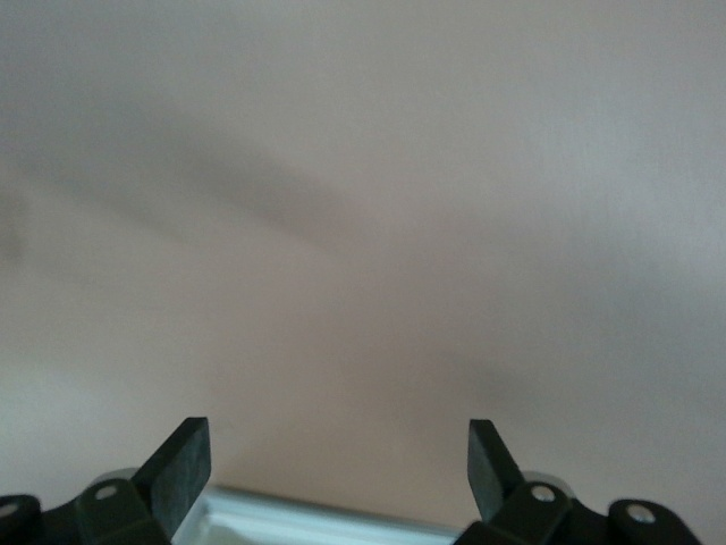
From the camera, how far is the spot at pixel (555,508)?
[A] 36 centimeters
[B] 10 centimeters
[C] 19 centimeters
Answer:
[B]
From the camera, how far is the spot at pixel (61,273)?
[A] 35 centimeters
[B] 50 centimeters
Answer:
[A]
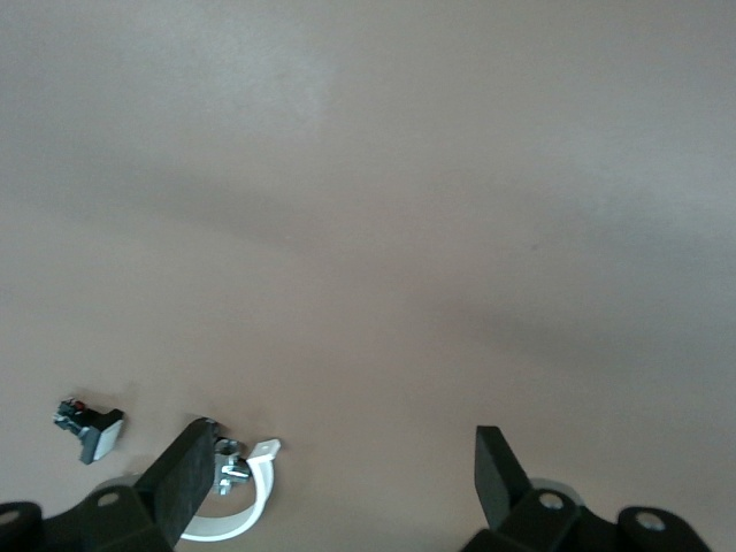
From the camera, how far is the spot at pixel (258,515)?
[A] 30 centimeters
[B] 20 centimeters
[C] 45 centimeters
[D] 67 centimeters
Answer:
[C]
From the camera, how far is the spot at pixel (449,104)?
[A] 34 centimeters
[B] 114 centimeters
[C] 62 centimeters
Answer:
[A]
